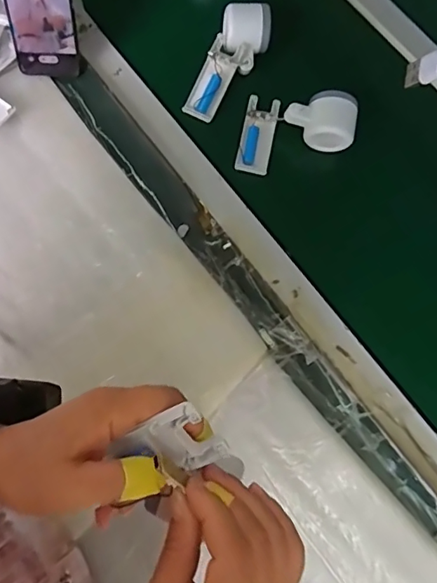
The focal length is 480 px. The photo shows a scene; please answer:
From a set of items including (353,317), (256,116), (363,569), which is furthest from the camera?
(353,317)

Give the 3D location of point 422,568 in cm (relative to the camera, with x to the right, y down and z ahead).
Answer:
(20.1, 27.3, 53.1)

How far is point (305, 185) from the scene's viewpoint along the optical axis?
0.863m

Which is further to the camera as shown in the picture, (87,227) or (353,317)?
(353,317)

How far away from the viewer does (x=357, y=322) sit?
2.903 feet

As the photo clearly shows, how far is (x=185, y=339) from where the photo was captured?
1.770 ft

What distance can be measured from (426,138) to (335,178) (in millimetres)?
154

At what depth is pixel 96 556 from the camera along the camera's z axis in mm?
523

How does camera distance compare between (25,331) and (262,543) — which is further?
(25,331)

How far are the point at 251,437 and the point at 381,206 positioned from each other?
506mm

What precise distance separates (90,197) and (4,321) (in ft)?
0.566

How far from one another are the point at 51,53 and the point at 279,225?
19.47 inches

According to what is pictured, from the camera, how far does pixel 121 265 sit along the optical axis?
0.550m

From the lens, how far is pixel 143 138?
569 mm

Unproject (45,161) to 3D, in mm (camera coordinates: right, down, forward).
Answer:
(-207, -155, 552)

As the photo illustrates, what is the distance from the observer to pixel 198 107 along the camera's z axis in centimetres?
59.1

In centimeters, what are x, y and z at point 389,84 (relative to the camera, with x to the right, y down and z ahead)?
(27.2, -33.3, 77.5)

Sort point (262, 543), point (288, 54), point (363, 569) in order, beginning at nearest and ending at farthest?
1. point (262, 543)
2. point (363, 569)
3. point (288, 54)

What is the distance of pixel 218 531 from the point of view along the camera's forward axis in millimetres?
260

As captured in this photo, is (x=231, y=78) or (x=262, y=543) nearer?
(x=262, y=543)

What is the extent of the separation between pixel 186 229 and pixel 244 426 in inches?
8.95

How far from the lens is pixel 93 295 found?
545 mm

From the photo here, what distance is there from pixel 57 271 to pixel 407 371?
23.15 inches
